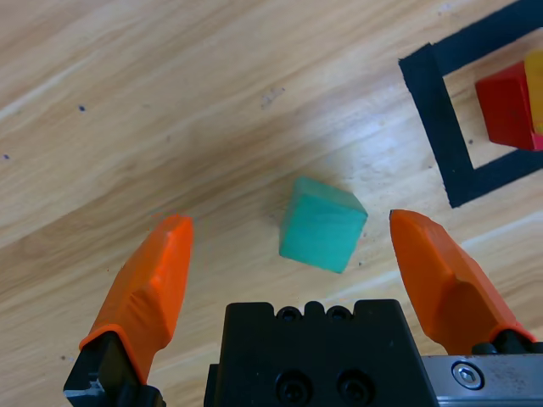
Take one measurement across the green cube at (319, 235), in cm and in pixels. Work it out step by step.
Actual size ≈ 5.1 cm
Endpoints: (310, 264), (335, 188)
Size in the image = √((335 - 310)² + (264 - 188)²) = 80 px
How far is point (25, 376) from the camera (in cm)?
28.5
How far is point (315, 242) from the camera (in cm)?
19.1
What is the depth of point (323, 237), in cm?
18.9
